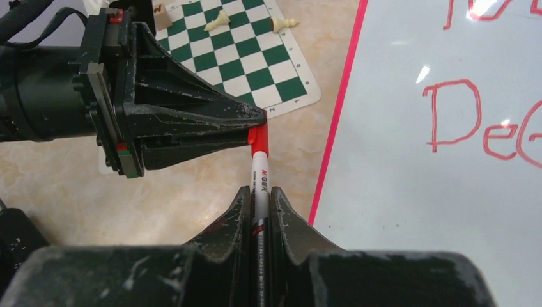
Along the viewing direction, how far away is point [485, 36]?
A) 10.3 centimeters
B) 17.5 centimeters
C) 30.0 centimeters
B

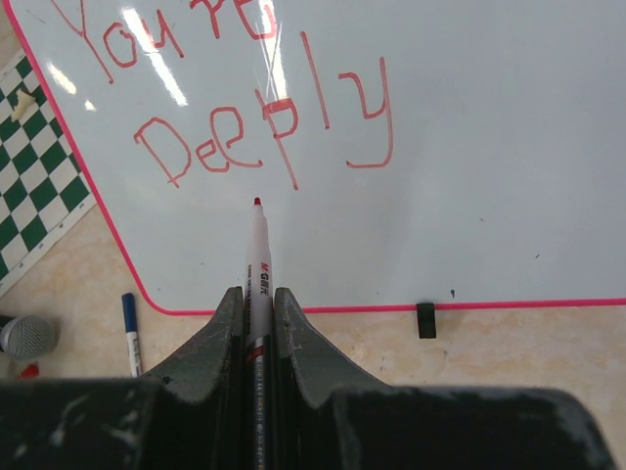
Along the viewing direction, how far away is point [558, 179]?
A) 27.3 centimeters
B) 18.5 centimeters
A

